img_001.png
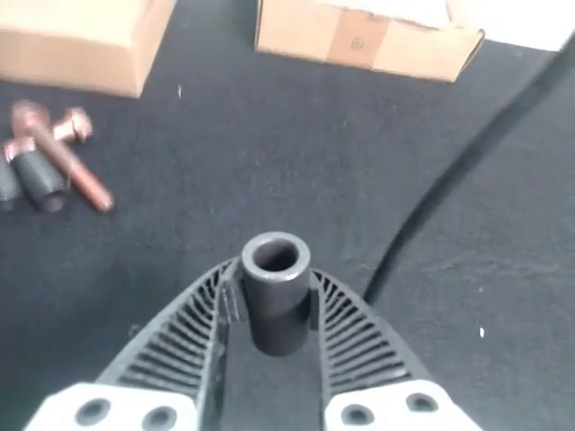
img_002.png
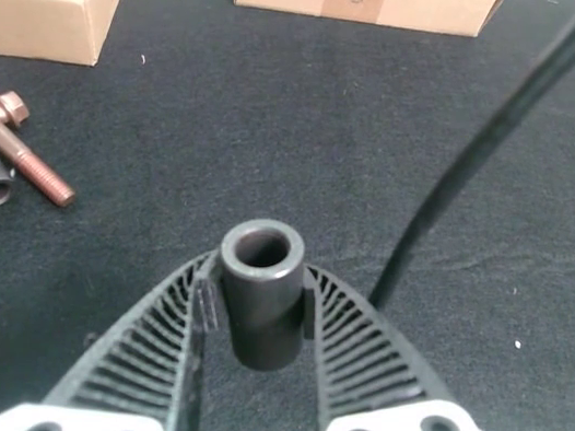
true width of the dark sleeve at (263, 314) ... 20 millimeters.
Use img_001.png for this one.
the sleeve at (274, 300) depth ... 114 millimeters.
